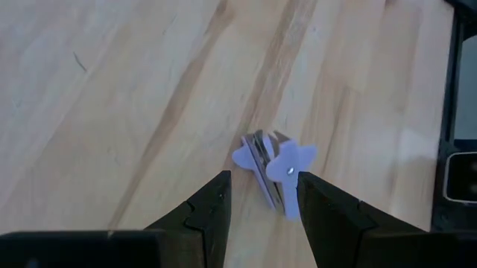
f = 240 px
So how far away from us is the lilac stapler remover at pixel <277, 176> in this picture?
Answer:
Roughly 13 cm.
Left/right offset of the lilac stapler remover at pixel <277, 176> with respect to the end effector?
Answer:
Approximately 1 cm right.
